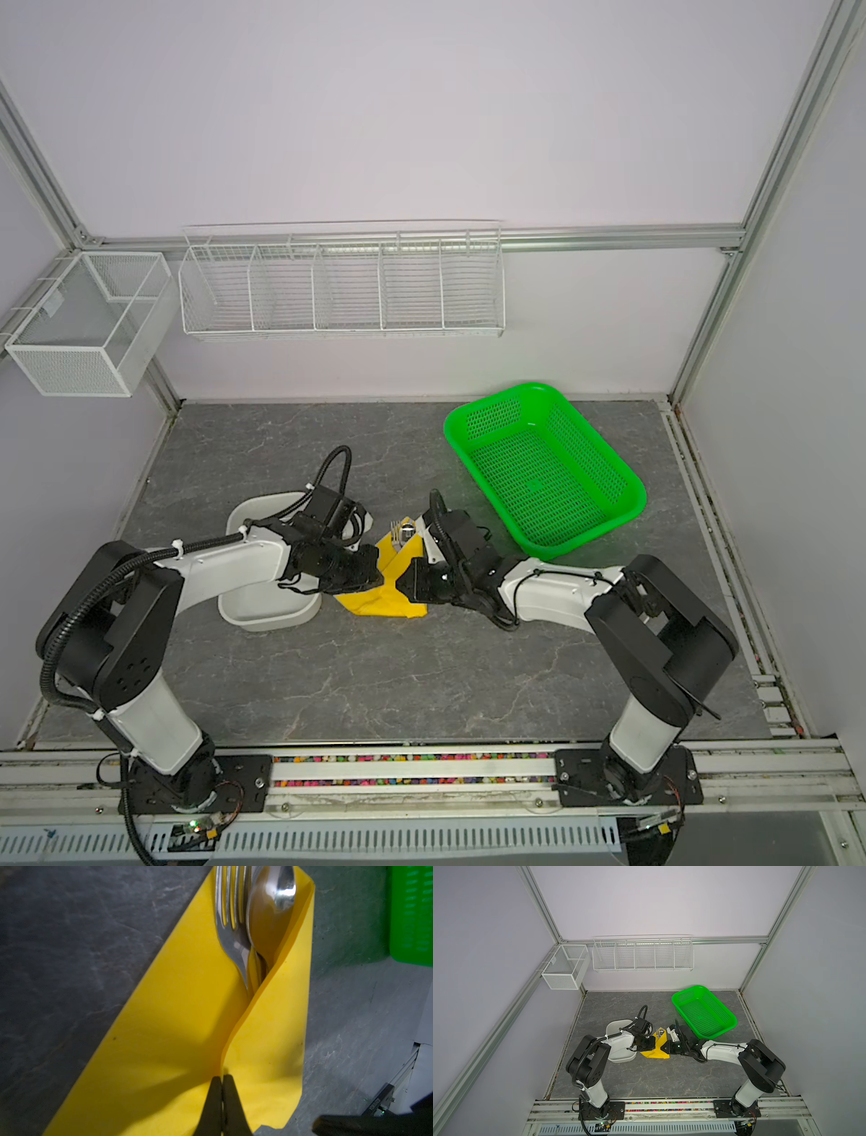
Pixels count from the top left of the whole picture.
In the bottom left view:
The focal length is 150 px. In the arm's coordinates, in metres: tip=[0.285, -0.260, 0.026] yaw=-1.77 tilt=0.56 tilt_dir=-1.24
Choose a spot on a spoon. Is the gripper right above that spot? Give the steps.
Spoon: at (284, 891)
Where the gripper would land: (210, 1075)
Offset right in the picture ≈ 0.038 m
Offset up in the picture ≈ 0.106 m
Picture right, in the arm's axes = (cos(yaw), sin(yaw)) = (cos(-1.77), sin(-1.77)) = (-0.198, -0.980)
Picture up, in the arm's axes = (-sin(yaw), cos(yaw)) = (0.980, -0.198)
Move = offset right * picture right + offset up * picture up = 0.038 * (-0.198, -0.980) + 0.106 * (0.980, -0.198) = (0.096, -0.058) m
Target = tip + move = (0.285, -0.260) + (0.096, -0.058) = (0.381, -0.318) m
Distance to move = sqrt(0.096^2 + (-0.058)^2) = 0.112 m
Lined up (within 0.02 m)? 0.112 >= 0.02, so no
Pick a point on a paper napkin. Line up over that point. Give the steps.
Paper napkin: at (164, 1029)
Where the gripper would land: (210, 1075)
Offset right in the picture ≈ -0.027 m
Offset up in the picture ≈ 0.036 m
Picture right, in the arm's axes = (cos(yaw), sin(yaw)) = (cos(-1.77), sin(-1.77)) = (-0.198, -0.980)
Picture up, in the arm's axes = (-sin(yaw), cos(yaw)) = (0.980, -0.198)
Move = offset right * picture right + offset up * picture up = -0.027 * (-0.198, -0.980) + 0.036 * (0.980, -0.198) = (0.041, 0.019) m
Target = tip + move = (0.285, -0.260) + (0.041, 0.019) = (0.326, -0.241) m
Distance to move = sqrt(0.041^2 + 0.019^2) = 0.045 m
Lined up already (within 0.02 m)? 0.045 >= 0.02, so no
